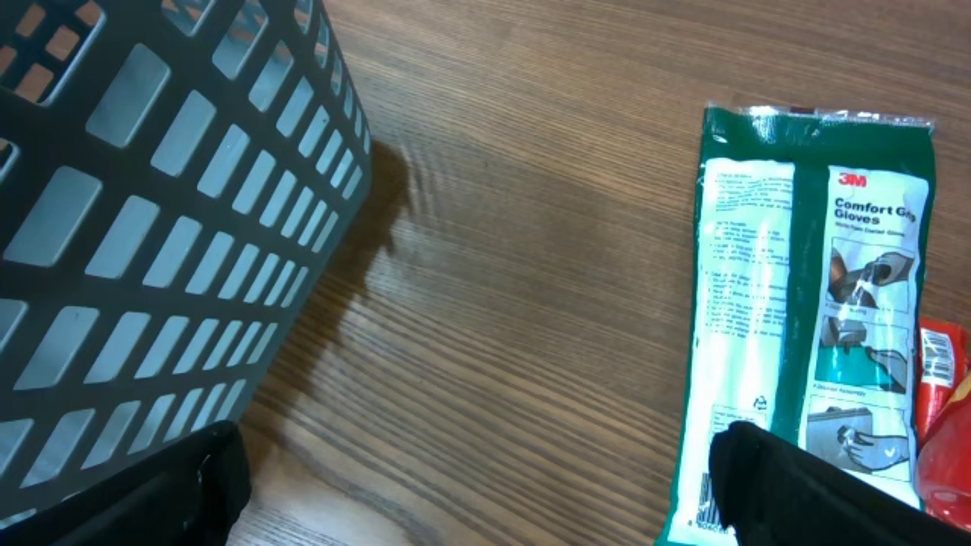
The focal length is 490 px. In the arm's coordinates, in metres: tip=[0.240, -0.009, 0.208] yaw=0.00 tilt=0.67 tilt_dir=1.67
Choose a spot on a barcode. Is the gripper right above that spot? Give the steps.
Barcode: at (938, 351)
Spot straight below the gripper: (511, 401)
Offset right in the picture ≈ 0.248 m
Offset up in the picture ≈ 0.030 m
Picture right, in the arm's axes = (cos(yaw), sin(yaw)) = (cos(0.00), sin(0.00)) = (1.000, 0.000)
Picture up, in the arm's axes = (-sin(yaw), cos(yaw)) = (0.000, 1.000)
Move = offset right · picture right + offset up · picture up = 0.248 · (1.000, 0.000) + 0.030 · (0.000, 1.000) = (0.248, 0.030) m
New position = tip + move = (0.240, -0.009) + (0.248, 0.030) = (0.488, 0.021) m
Length of the move = √(0.248² + 0.030²) = 0.250 m
Lined up (within 0.02 m)? 0.250 ≥ 0.02, so no
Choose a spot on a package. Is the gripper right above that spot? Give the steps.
Package: at (813, 194)
Spot straight below the gripper: (511, 401)
Offset right in the picture ≈ 0.187 m
Offset up in the picture ≈ 0.125 m
Picture right, in the arm's axes = (cos(yaw), sin(yaw)) = (cos(0.00), sin(0.00)) = (1.000, 0.000)
Picture up, in the arm's axes = (-sin(yaw), cos(yaw)) = (0.000, 1.000)
Move = offset right · picture right + offset up · picture up = 0.187 · (1.000, 0.000) + 0.125 · (0.000, 1.000) = (0.187, 0.125) m
New position = tip + move = (0.240, -0.009) + (0.187, 0.125) = (0.427, 0.116) m
Length of the move = √(0.187² + 0.125²) = 0.225 m
Lined up (within 0.02 m)? 0.225 ≥ 0.02, so no
